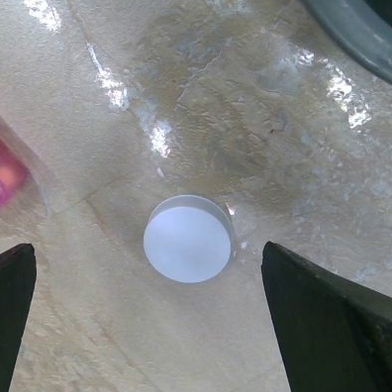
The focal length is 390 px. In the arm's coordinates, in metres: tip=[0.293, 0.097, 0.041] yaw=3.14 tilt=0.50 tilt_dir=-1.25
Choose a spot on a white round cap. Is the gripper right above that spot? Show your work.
White round cap: pixel (189, 237)
Spot straight below the gripper: (156, 226)
Error right in the picture ≈ 0.014 m
Error up in the picture ≈ -0.004 m
Picture right, in the arm's axes = (cos(yaw), sin(yaw)) = (cos(3.14), sin(3.14)) = (-1.000, 0.002)
Picture up, in the arm's axes = (-sin(yaw), cos(yaw)) = (-0.002, -1.000)
Move = error right · picture right + error up · picture up = 0.014 · (-1.000, 0.002) + (-0.004) · (-0.002, -1.000) = (-0.014, 0.004) m
New position = tip + move = (0.293, 0.097) + (-0.014, 0.004) = (0.279, 0.101) m
Distance to move = √((-0.014)² + 0.004²) = 0.015 m
Lined up (within 0.02 m)? 0.015 < 0.02, so yes
